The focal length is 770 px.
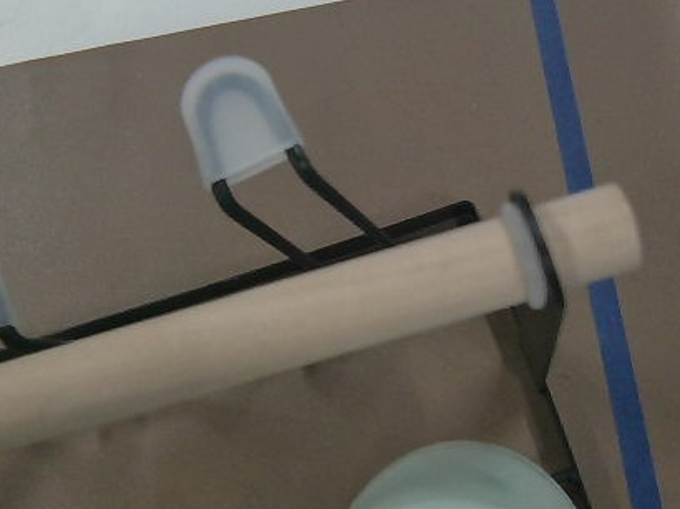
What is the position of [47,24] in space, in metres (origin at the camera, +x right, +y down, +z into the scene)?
(-0.184, -0.145, 0.498)

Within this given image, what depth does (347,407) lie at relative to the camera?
0.292 meters

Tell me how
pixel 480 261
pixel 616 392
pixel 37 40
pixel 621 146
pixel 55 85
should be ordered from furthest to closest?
1. pixel 37 40
2. pixel 55 85
3. pixel 621 146
4. pixel 616 392
5. pixel 480 261

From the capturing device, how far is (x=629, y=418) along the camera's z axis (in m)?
0.270

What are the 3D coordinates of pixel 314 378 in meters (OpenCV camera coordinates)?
(-0.010, 0.048, 0.297)

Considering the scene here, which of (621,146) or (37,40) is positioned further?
(37,40)

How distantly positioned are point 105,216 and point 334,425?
0.135 meters

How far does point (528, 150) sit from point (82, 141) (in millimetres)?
194

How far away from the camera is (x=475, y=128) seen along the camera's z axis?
1.017 feet

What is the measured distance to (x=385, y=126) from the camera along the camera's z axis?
1.046ft

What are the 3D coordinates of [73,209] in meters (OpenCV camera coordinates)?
(-0.114, -0.019, 0.342)

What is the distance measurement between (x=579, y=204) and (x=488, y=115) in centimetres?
20.3

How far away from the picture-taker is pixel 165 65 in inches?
13.76

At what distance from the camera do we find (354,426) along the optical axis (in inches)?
11.39

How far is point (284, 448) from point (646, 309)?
14.5 cm

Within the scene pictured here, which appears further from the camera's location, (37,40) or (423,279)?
(37,40)

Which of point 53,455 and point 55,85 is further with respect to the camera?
point 55,85

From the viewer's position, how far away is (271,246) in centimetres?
31.7

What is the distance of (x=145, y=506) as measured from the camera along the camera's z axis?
300 millimetres

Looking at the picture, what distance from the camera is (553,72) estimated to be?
30.8 centimetres

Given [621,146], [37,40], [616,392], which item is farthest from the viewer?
[37,40]

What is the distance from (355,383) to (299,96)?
12.5 centimetres

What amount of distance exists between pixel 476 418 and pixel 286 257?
0.325ft
